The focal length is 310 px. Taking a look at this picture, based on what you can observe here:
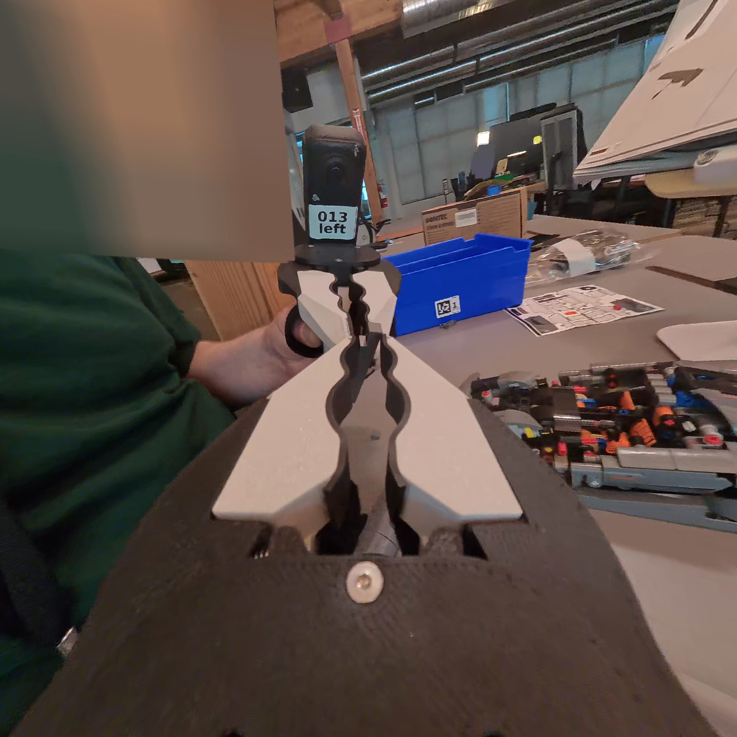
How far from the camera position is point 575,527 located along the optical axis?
0.06 m

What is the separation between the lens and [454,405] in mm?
92

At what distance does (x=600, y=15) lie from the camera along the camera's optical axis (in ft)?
14.00

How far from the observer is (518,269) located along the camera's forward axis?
0.49 meters

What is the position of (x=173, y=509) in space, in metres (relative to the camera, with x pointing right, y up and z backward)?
(-0.040, -0.029, -0.064)

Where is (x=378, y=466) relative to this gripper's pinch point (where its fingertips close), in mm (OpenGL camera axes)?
(9, -105, -131)

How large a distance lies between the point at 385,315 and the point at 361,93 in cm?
601.9

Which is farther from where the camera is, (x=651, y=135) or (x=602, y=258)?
(x=602, y=258)

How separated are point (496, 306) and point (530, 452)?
1.625 feet

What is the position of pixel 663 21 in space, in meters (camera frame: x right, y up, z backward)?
(4.502, 5.299, -4.719)

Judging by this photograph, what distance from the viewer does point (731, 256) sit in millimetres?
505

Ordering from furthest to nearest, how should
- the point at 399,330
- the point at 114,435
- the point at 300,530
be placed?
1. the point at 399,330
2. the point at 114,435
3. the point at 300,530

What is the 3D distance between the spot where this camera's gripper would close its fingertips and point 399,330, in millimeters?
382

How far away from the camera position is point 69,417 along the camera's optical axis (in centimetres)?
19.9

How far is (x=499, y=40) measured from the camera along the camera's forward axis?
4.38m

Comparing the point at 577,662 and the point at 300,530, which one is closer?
the point at 577,662

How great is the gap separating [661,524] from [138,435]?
1.170 feet

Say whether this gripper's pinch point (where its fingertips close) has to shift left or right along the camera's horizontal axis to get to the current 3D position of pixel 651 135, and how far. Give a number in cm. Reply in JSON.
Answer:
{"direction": "right", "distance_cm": 26.9}

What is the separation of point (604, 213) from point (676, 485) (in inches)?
106.87

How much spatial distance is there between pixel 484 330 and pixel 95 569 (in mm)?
482

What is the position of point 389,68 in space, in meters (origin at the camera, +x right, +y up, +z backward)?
(0.320, 4.586, -4.727)

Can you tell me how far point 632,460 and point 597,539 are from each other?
16.5 centimetres

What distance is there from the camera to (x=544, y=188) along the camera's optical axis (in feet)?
12.12

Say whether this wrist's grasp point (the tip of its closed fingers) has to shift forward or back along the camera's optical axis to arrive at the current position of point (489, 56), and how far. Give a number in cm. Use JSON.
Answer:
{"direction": "forward", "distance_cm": 474.1}

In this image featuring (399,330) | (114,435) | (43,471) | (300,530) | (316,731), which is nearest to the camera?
(316,731)

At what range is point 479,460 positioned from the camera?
0.07 metres
